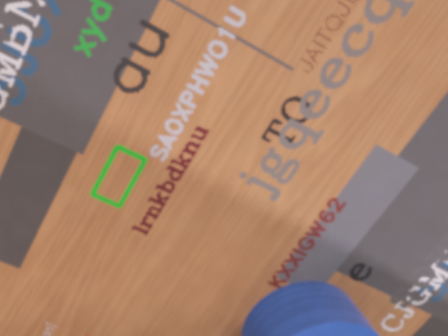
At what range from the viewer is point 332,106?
0.18 m

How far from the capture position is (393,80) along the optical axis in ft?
0.60

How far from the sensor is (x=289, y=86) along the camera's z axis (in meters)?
0.18

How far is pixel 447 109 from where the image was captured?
0.631 ft

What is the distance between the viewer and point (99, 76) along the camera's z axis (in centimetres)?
15.9

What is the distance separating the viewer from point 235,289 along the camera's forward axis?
0.656 feet

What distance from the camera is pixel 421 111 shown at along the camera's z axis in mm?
190
